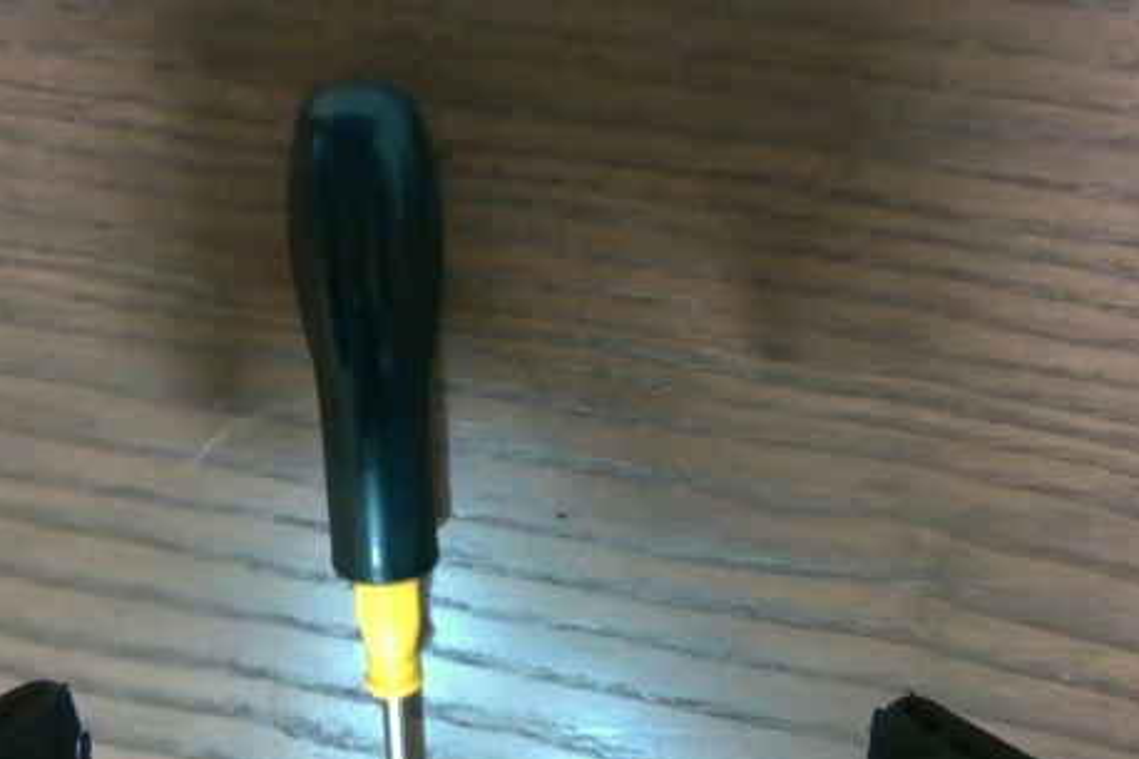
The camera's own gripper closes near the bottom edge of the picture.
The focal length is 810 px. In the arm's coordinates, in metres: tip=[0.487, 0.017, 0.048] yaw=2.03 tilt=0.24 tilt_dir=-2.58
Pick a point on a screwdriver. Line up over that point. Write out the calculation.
Screwdriver: pixel (364, 182)
Where the gripper would land: (481, 572)
Offset right in the picture ≈ -0.017 m
Offset up in the picture ≈ 0.065 m
Picture right, in the arm's axes = (cos(yaw), sin(yaw)) = (cos(2.03), sin(2.03)) = (-0.443, 0.896)
Picture up, in the arm's axes = (-sin(yaw), cos(yaw)) = (-0.896, -0.443)
Move = offset right × picture right + offset up × picture up = -0.017 × (-0.443, 0.896) + 0.065 × (-0.896, -0.443) = (-0.051, -0.044) m
Target = tip + move = (0.487, 0.017) + (-0.051, -0.044) = (0.436, -0.027) m
Length of the move = √((-0.051)² + (-0.044)²) = 0.067 m
Already lined up (within 0.02 m)? 0.067 ≥ 0.02, so no
